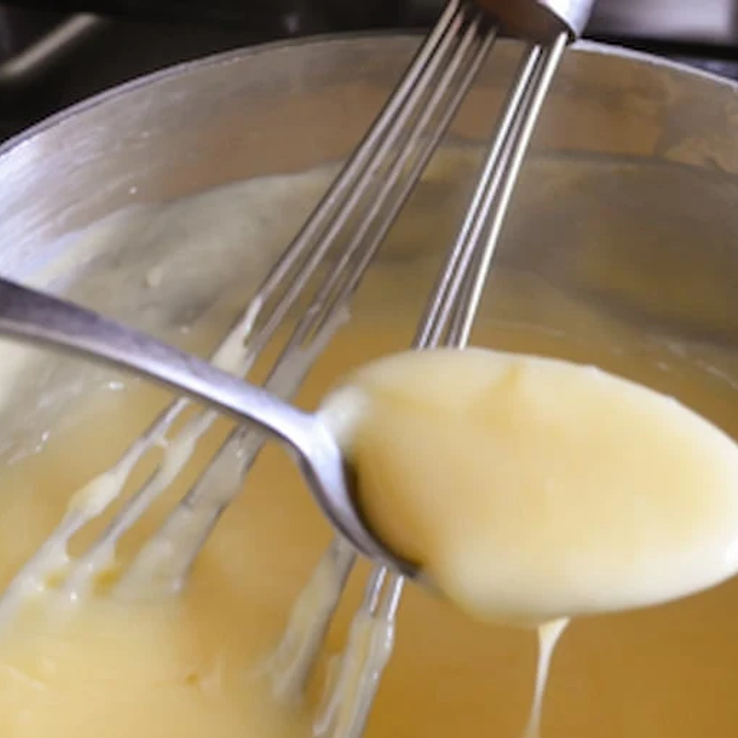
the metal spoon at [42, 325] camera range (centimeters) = 25.8
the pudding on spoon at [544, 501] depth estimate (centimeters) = 29.4
